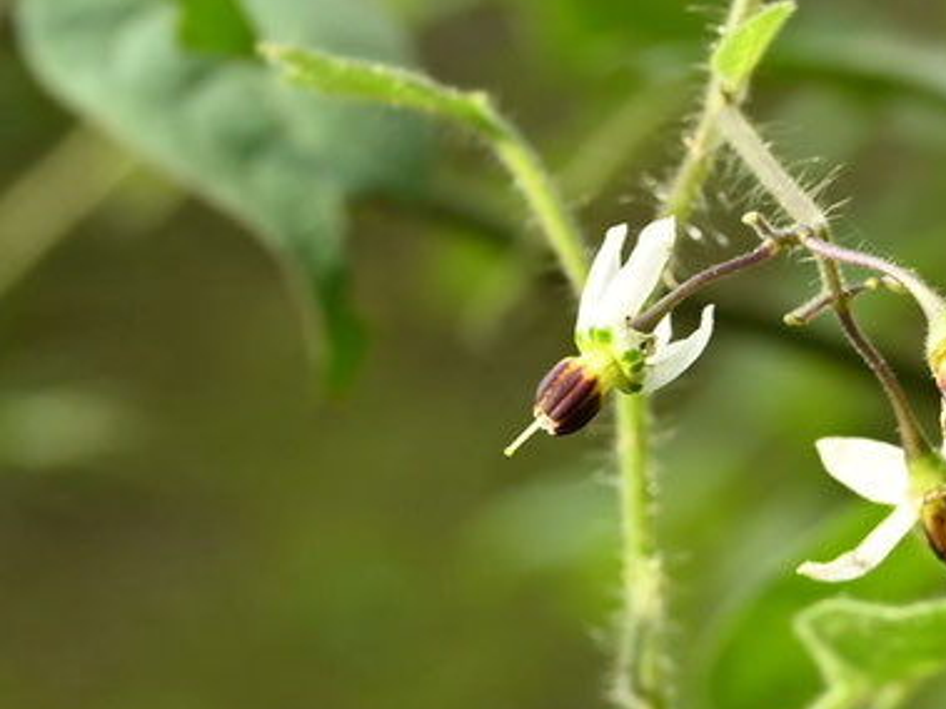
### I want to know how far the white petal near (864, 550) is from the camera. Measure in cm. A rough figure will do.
I'd estimate 20 cm.

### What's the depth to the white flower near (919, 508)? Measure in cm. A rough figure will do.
About 20 cm.

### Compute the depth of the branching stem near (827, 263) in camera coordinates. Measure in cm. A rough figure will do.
Looks like 20 cm.

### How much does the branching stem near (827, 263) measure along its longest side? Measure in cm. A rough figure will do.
Best guess, 3 cm.

